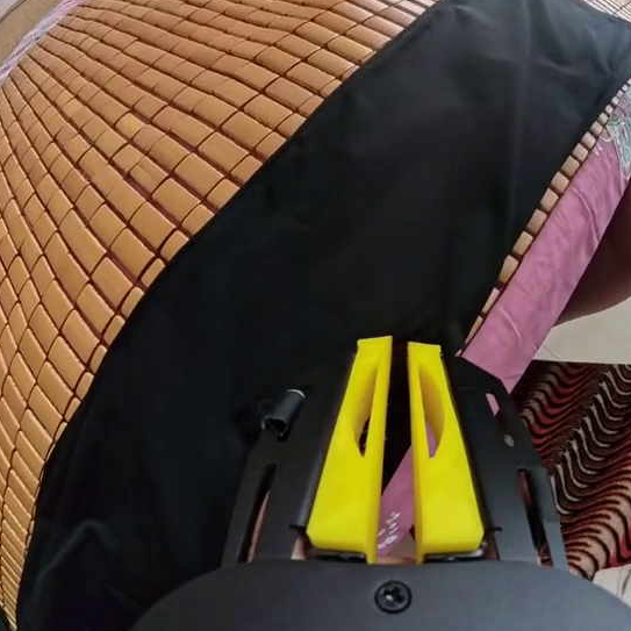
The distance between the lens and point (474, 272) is 19.3 cm.
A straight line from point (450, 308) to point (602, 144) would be 24.9 cm long.
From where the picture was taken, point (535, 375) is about 36.0 cm away.
